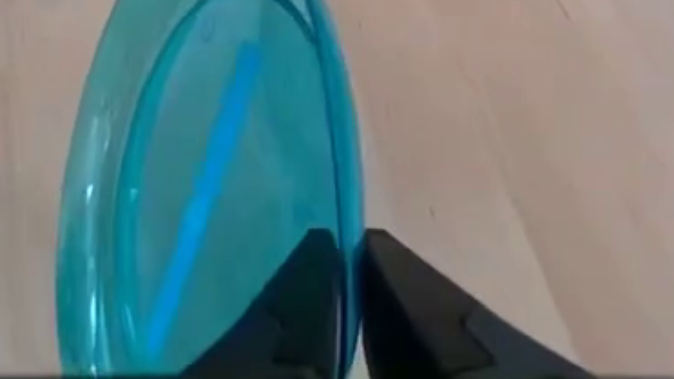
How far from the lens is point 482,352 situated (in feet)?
0.21

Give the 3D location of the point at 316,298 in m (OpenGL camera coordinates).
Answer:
(-0.003, -0.014, -0.076)

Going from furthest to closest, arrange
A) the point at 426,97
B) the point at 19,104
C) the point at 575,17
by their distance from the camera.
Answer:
the point at 575,17 → the point at 426,97 → the point at 19,104

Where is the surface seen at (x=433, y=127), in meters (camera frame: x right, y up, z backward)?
(0.040, 0.026, -0.249)

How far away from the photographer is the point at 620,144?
260 millimetres

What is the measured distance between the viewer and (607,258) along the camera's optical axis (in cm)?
23.5

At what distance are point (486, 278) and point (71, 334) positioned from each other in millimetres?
147

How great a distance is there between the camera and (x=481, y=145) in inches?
9.79

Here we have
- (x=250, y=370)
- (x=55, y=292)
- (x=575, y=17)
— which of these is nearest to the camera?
(x=250, y=370)

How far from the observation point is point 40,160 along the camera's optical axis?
0.707ft

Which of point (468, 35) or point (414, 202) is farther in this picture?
point (468, 35)

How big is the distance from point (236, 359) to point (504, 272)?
0.18 meters

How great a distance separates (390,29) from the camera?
26.9 centimetres

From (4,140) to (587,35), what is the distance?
0.862 ft

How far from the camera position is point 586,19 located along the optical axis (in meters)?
0.29

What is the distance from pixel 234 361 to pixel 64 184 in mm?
174

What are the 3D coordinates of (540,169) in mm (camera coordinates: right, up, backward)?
(83, 8, -248)

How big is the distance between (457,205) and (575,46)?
10.9 centimetres

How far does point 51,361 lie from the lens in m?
0.19

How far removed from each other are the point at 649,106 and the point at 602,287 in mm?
95

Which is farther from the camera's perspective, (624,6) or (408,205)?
(624,6)

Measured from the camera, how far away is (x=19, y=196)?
0.682 feet

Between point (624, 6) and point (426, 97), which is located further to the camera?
point (624, 6)
